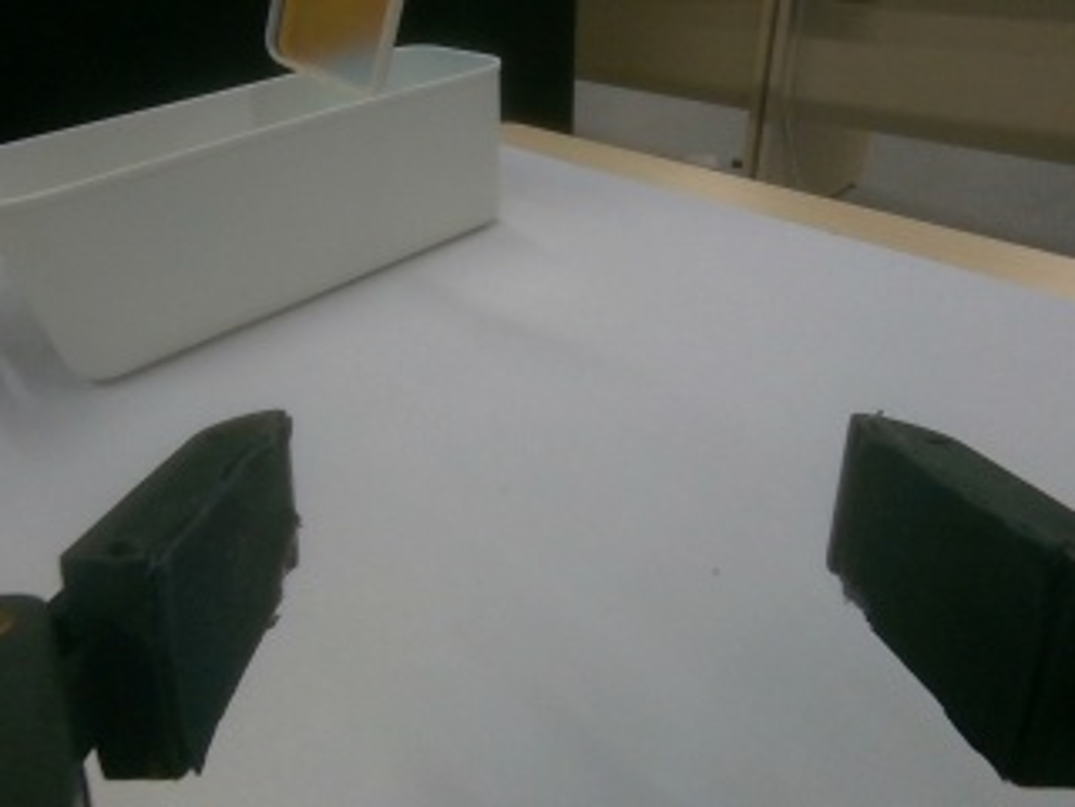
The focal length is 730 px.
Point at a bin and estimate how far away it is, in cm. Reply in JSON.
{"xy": [240, 203], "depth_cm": 33.6}
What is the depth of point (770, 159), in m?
1.622
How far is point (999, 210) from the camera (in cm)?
189.7
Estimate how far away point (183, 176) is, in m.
0.315
